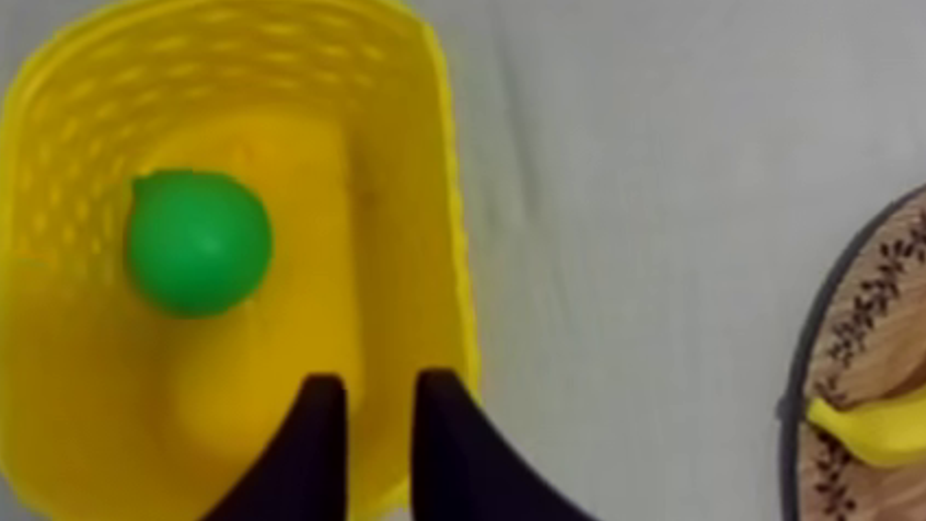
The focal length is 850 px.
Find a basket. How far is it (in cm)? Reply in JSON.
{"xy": [42, 311], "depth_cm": 34.1}
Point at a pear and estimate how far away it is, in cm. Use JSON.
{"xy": [195, 241], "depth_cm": 36.7}
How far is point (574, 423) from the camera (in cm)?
40.6
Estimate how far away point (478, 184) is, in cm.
44.1
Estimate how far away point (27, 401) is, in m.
0.317
